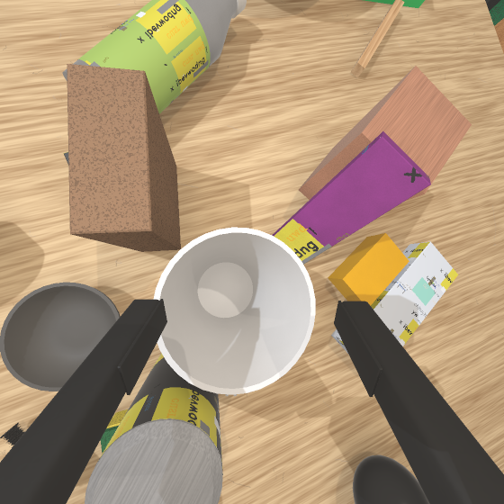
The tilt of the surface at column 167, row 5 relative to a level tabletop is 3°.
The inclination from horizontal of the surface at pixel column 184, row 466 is 0°.
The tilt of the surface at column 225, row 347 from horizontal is 83°.
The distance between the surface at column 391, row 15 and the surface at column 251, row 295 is 39.7 centimetres.
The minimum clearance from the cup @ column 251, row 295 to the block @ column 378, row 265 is 8.2 centimetres.
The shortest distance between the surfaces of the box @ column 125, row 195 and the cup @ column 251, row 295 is 1.7 centimetres.
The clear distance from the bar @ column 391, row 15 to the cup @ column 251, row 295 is 27.9 centimetres.
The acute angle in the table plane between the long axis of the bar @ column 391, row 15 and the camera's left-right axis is 59°.
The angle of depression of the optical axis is 78°.
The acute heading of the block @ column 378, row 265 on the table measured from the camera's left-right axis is 43°.
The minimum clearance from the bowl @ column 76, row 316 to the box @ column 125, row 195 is 4.3 centimetres.
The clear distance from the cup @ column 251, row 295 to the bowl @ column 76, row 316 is 5.9 centimetres.
